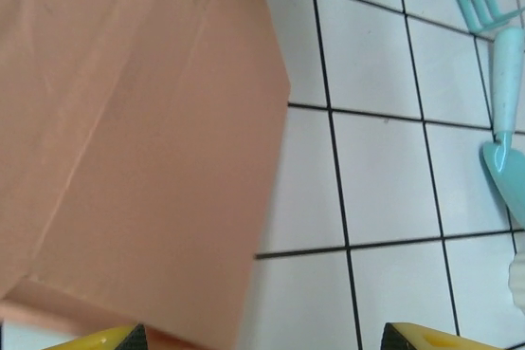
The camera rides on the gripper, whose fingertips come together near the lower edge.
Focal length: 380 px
please estimate depth for the trowel near x=512, y=170
Give it in centimetres.
Answer:
roughly 35.1 cm
Horizontally speaking, is the trowel near x=512, y=170 right of the tool tip? Answer yes or no.
Answer:
yes
